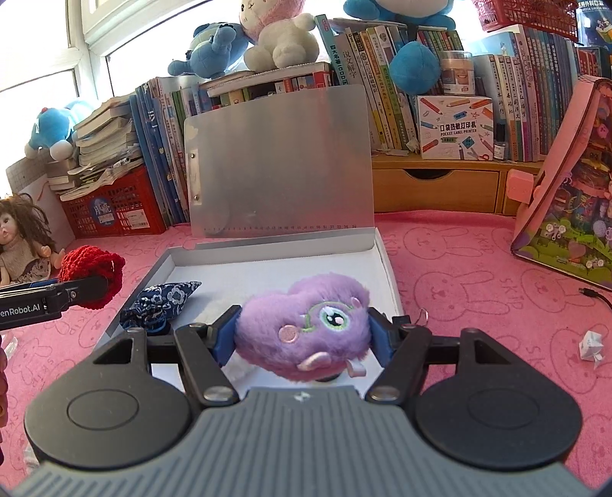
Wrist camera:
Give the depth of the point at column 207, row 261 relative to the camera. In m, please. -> 0.390 metres.
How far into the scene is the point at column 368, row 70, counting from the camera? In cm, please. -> 38.9 centimetres.
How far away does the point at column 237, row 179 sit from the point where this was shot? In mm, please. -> 446 millimetres.
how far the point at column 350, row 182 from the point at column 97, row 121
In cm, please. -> 50.0 centimetres.
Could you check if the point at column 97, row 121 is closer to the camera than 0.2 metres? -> No.
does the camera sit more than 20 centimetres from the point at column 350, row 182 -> Yes.
